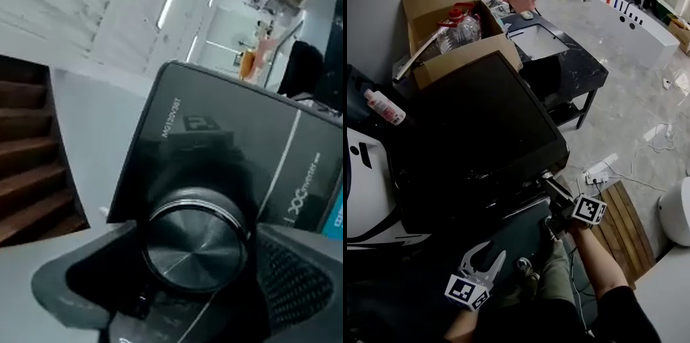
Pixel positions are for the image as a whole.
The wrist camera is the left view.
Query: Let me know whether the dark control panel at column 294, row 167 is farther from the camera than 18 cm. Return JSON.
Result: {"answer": false}
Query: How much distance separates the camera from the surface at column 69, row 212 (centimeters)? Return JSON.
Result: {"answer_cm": 173}
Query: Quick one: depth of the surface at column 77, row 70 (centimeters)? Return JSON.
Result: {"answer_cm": 168}
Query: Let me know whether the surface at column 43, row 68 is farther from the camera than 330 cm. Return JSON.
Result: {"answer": false}
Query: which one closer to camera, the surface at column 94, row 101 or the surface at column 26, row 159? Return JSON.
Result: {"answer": "surface at column 26, row 159"}
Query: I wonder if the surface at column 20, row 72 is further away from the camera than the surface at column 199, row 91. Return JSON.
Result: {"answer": true}
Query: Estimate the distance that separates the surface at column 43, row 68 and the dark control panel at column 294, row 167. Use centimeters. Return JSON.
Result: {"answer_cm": 219}
